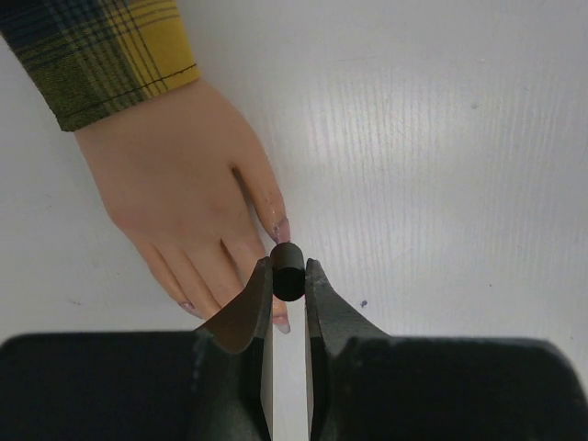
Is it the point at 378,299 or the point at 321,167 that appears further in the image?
the point at 378,299

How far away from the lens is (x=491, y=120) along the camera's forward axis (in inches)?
8.05

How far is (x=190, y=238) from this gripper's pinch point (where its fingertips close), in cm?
6.1

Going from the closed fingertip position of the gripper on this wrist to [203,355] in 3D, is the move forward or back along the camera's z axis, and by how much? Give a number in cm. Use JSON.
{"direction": "back", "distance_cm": 10.8}

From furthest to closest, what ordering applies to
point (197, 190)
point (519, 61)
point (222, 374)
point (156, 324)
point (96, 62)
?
1. point (156, 324)
2. point (519, 61)
3. point (197, 190)
4. point (96, 62)
5. point (222, 374)

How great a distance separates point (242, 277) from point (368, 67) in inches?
5.22

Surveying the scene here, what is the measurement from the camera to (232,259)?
19.7 cm

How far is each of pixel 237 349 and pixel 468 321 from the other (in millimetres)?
232

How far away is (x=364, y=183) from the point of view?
210 mm

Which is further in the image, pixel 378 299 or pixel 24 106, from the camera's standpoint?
pixel 378 299

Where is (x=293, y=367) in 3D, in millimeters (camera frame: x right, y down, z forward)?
(-2, 99, 250)

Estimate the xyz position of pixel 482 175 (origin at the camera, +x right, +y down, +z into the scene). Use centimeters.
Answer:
(11.2, -3.1, 21.5)

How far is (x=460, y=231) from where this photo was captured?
0.741ft

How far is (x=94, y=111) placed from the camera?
0.479ft

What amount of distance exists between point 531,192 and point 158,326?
0.819 ft

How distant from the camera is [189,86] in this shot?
0.162 meters

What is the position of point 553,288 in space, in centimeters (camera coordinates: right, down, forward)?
(17.8, 4.3, 24.6)

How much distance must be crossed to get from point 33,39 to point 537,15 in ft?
0.772

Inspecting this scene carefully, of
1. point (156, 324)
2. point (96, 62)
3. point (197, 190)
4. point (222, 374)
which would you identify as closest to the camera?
point (222, 374)

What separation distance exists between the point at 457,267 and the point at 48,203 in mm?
250

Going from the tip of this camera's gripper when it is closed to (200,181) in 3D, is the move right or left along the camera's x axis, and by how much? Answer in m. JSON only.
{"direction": "left", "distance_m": 0.044}

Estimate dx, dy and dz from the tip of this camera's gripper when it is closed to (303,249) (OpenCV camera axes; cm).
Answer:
(0.6, -0.3, 7.2)

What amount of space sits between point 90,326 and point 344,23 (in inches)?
9.14

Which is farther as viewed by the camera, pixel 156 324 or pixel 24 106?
pixel 156 324

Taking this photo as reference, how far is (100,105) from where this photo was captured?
0.146 meters

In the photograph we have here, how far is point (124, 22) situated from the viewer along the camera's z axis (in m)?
0.140

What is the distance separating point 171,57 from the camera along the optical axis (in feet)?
0.497
